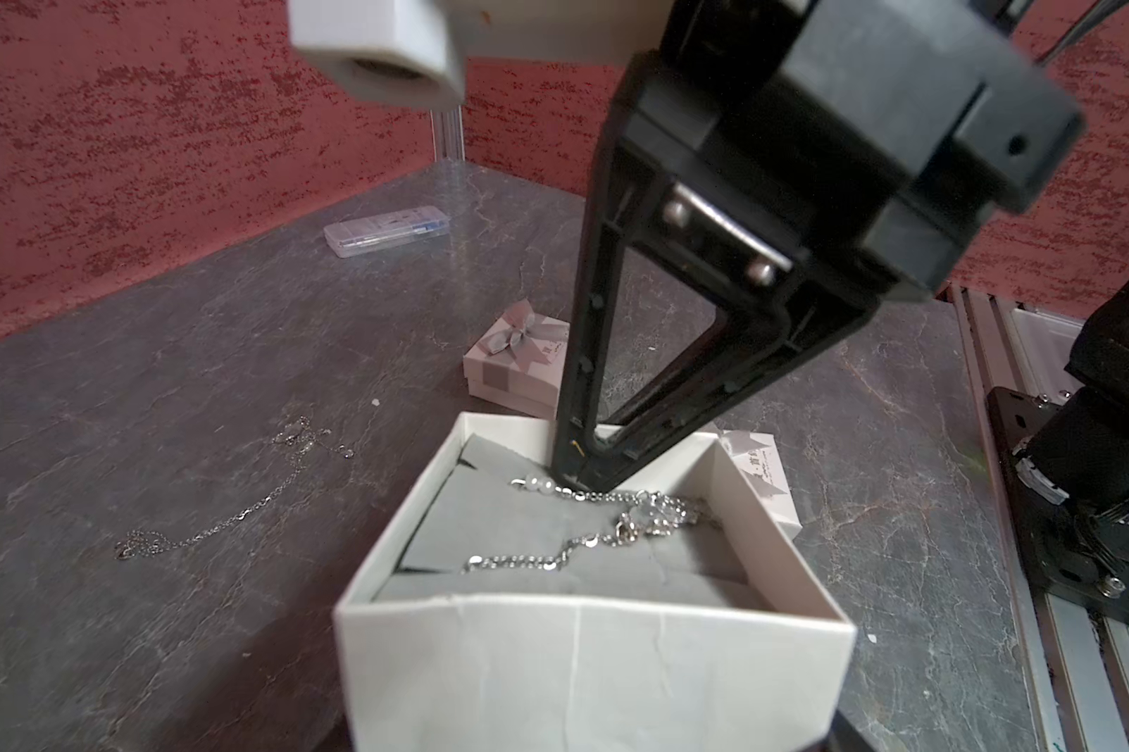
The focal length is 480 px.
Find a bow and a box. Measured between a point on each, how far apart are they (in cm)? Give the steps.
Bow: pixel (532, 327), depth ~ 36.8 cm
Box: pixel (532, 696), depth ~ 6.6 cm
Offset across the image ~ 10.9 cm
Depth offset = 36.8 - 6.6 = 30.2 cm
Distance = sqrt(offset across the image**2 + depth offset**2) = sqrt(10.9**2 + 30.2**2) = 32.1 cm
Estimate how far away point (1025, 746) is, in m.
0.229
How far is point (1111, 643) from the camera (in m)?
0.272
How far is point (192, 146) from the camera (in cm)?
45.4
